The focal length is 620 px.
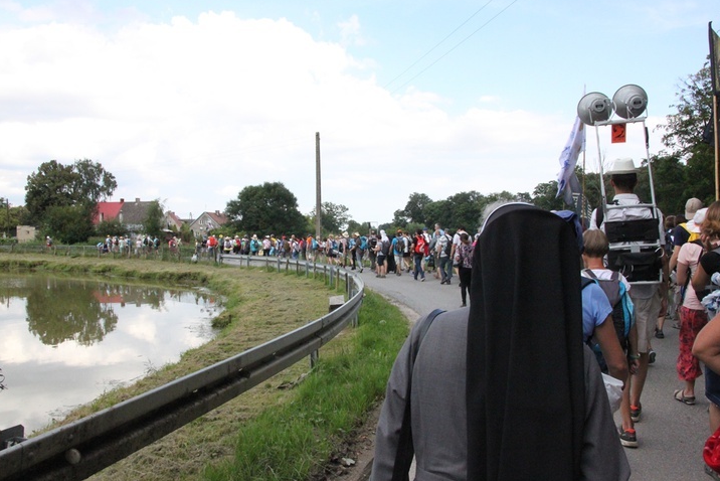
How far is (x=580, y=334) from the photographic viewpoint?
1.76 m

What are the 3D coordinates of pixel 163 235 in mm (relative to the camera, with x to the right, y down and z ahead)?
(-21982, -502, 69623)

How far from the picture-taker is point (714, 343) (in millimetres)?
2710

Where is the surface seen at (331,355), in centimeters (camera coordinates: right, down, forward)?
(-38, 154, 835)

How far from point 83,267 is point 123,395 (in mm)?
38359

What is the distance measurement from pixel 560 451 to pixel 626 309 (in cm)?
296

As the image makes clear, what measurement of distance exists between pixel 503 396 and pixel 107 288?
105 feet

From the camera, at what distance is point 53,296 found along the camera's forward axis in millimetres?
27313

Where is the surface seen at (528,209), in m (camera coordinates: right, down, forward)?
(0.49, -0.09, 1.83)

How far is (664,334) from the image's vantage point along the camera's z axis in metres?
9.72

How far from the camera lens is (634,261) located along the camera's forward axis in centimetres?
577

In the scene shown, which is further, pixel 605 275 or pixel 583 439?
pixel 605 275

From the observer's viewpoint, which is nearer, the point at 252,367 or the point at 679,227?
the point at 252,367

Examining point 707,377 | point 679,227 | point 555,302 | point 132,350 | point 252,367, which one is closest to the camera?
point 555,302

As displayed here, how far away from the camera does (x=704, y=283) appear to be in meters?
4.63

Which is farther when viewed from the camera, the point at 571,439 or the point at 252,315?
the point at 252,315

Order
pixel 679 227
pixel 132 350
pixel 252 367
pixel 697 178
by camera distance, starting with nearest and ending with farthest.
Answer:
pixel 252 367 < pixel 679 227 < pixel 132 350 < pixel 697 178

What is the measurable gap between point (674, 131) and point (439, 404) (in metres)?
43.5

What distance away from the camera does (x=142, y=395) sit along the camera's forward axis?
353cm

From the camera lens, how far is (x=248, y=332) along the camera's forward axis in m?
12.3

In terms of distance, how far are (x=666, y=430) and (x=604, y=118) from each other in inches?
155

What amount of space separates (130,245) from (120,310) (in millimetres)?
30567

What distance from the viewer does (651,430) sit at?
543 cm
